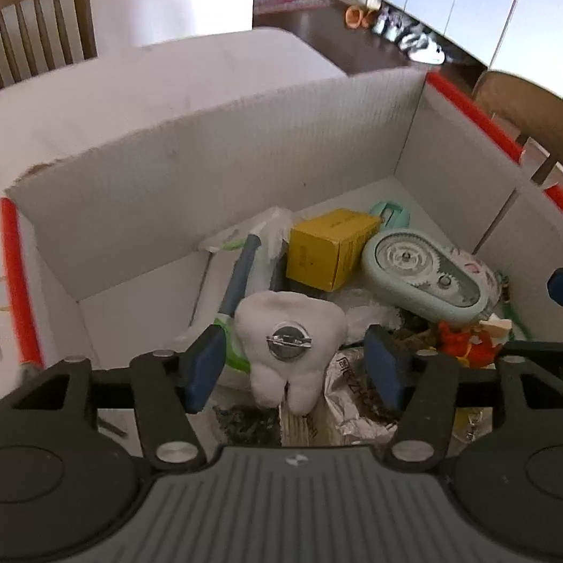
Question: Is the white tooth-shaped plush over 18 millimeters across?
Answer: yes

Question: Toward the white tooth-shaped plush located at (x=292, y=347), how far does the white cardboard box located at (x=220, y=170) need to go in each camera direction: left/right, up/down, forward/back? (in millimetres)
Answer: right by 44 millimeters, down by 88 millimeters, back by 62 millimeters

